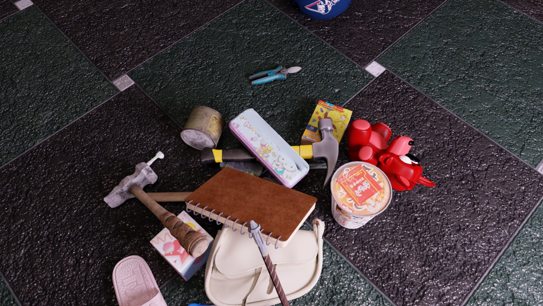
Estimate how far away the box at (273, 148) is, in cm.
88.0
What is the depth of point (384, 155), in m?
0.822
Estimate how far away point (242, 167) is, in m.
0.913
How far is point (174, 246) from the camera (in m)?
0.767
